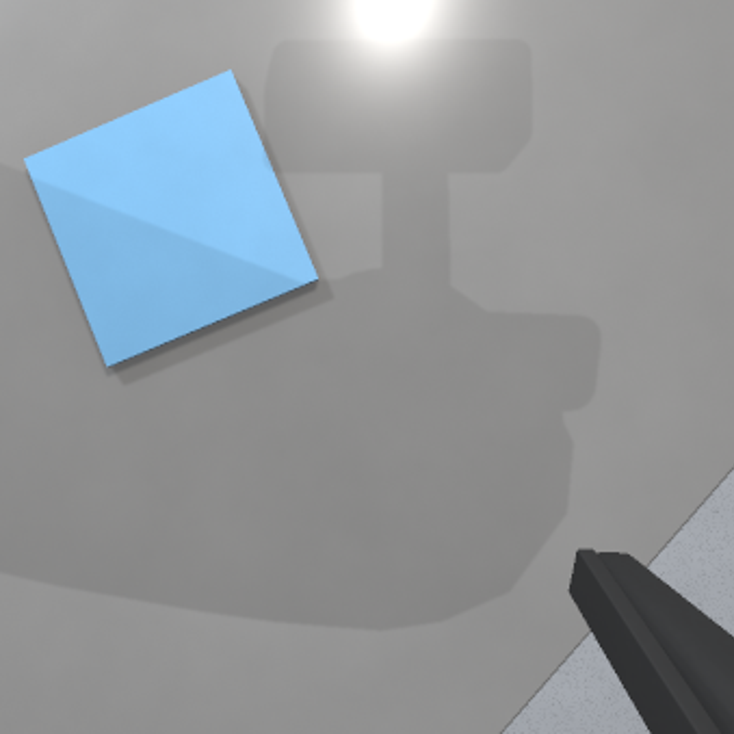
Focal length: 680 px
Check: the tile at pixel (169,219) lies to the left of the end effector? Answer yes or no. Yes
From the jaws, how far left or right is the spot at pixel (356,637) in centimeters? Right: 3.1 centimetres
how far do the fingers have to go forward to get to the tile at pixel (169,219)
Use centimeters. Approximately 21.0 centimetres
Determine the axial distance between the fingertips and the spot at pixel (356,637). Use centimeters. Approximately 15.1 centimetres
